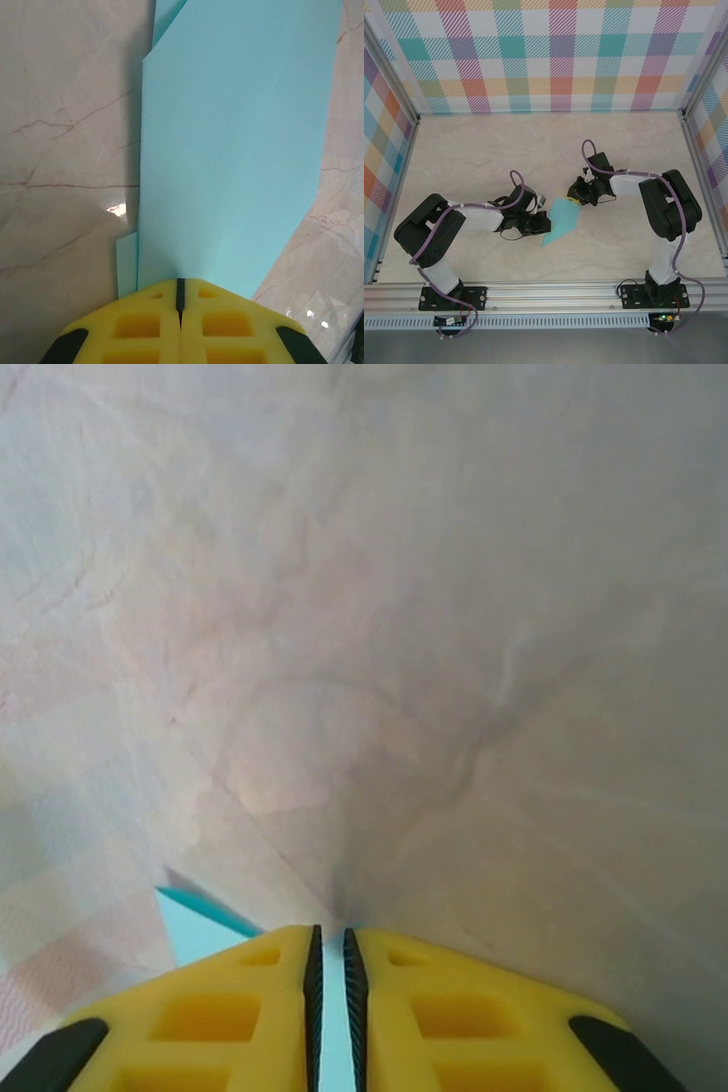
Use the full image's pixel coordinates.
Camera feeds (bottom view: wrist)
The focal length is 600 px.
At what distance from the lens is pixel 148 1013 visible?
63mm

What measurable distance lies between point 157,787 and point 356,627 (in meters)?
0.064

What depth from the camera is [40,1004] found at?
264 millimetres

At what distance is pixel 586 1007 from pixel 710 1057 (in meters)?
0.012

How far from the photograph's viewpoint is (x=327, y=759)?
8.1cm

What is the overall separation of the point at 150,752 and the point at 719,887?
0.299 feet

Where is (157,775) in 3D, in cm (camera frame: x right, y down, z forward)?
(-4.0, 0.9, 11.2)

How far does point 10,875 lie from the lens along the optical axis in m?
0.209

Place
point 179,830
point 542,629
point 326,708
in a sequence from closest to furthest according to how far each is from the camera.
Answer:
point 542,629, point 326,708, point 179,830

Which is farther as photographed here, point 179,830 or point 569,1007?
point 179,830

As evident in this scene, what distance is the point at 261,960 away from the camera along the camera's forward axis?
78 mm

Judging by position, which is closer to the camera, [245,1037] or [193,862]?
[245,1037]

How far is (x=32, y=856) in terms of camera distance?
0.602 ft

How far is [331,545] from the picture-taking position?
67mm

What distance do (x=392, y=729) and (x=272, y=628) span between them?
0.021 meters

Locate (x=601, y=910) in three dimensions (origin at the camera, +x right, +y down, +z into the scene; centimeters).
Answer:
(2.5, 1.9, 6.4)

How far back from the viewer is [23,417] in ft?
0.309
